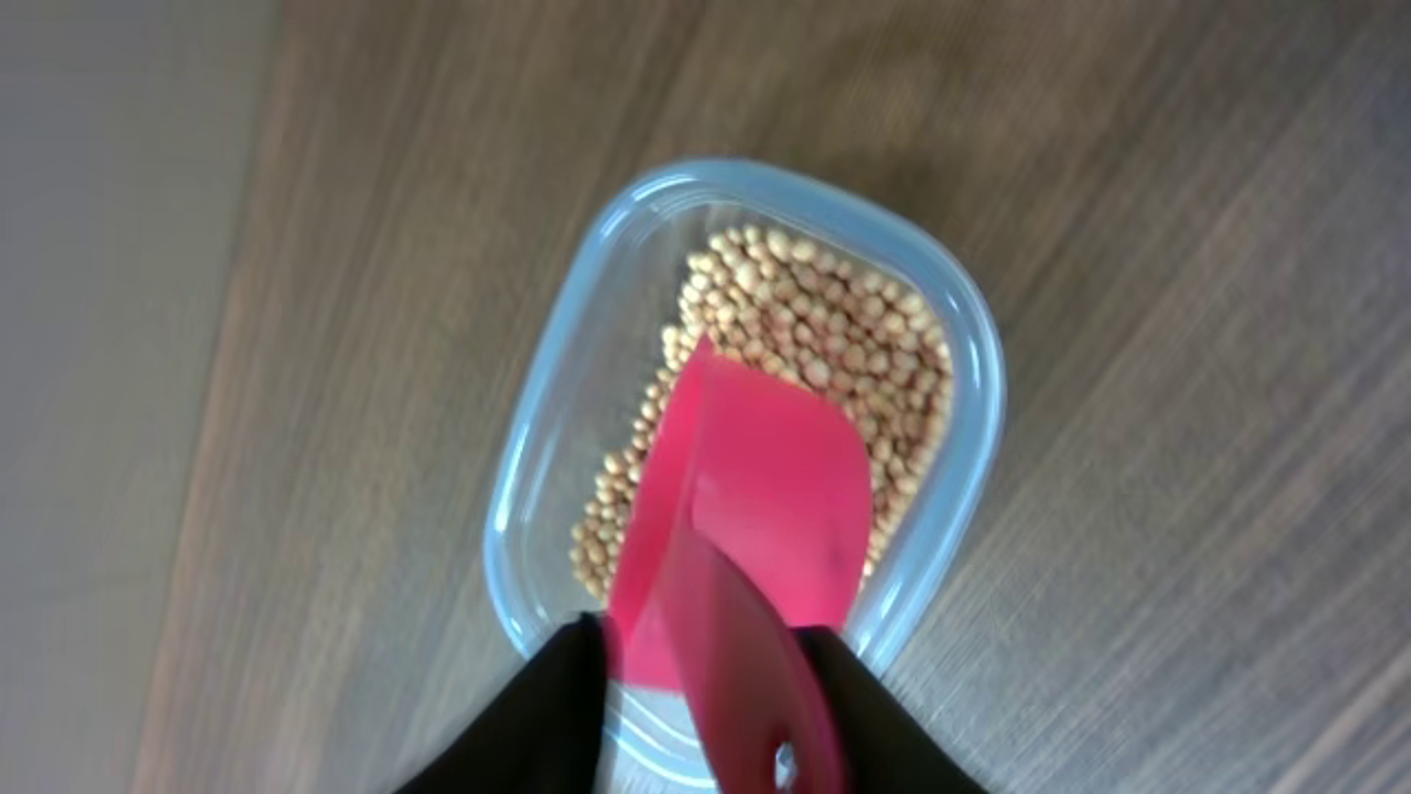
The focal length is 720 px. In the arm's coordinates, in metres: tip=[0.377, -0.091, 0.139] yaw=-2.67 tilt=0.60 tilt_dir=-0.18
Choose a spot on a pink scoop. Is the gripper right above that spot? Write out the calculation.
Pink scoop: at (757, 481)
Going straight down, the gripper lands at: (845, 538)
Gap right in the picture ~ -0.014 m
Gap up in the picture ~ 0.014 m
Picture right, in the arm's axes = (cos(yaw), sin(yaw)) = (cos(-2.67), sin(-2.67)) = (-0.891, -0.454)
Picture up, in the arm's axes = (-sin(yaw), cos(yaw)) = (0.454, -0.891)
Move = gap right * picture right + gap up * picture up = -0.014 * (-0.891, -0.454) + 0.014 * (0.454, -0.891) = (0.019, -0.006) m
Goal = tip + move = (0.377, -0.091) + (0.019, -0.006) = (0.396, -0.097) m
Distance to move = sqrt(0.019**2 + (-0.006)**2) = 0.01992 m
Lined up (within 0.02 m)? 0.01992 < 0.02, so yes
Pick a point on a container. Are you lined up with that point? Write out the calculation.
Container: at (697, 197)
Going straight down, the gripper lands at: (845, 538)
Gap right in the picture ~ -0.047 m
Gap up in the picture ~ 0.079 m
Picture right, in the arm's axes = (cos(yaw), sin(yaw)) = (cos(-2.67), sin(-2.67)) = (-0.891, -0.454)
Picture up, in the arm's axes = (-sin(yaw), cos(yaw)) = (0.454, -0.891)
Move = gap right * picture right + gap up * picture up = -0.047 * (-0.891, -0.454) + 0.079 * (0.454, -0.891) = (0.078, -0.049) m
Goal = tip + move = (0.377, -0.091) + (0.078, -0.049) = (0.455, -0.140) m
Distance to move = sqrt(0.078**2 + (-0.049)**2) = 0.092 m
Lined up (within 0.02 m)? 0.092 >= 0.02, so no
